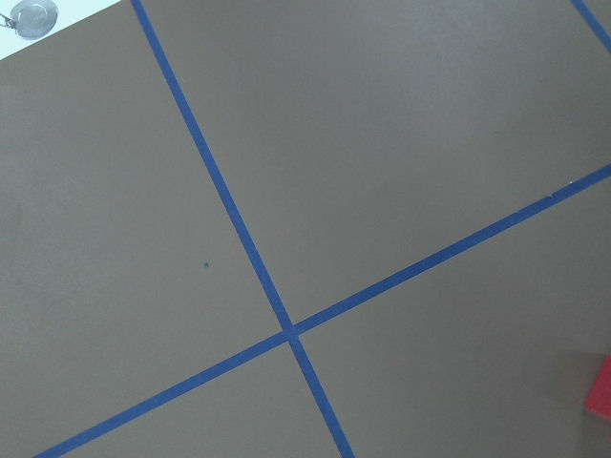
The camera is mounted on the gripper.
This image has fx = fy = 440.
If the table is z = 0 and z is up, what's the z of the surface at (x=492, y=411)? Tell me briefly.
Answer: It's 0.000 m up.
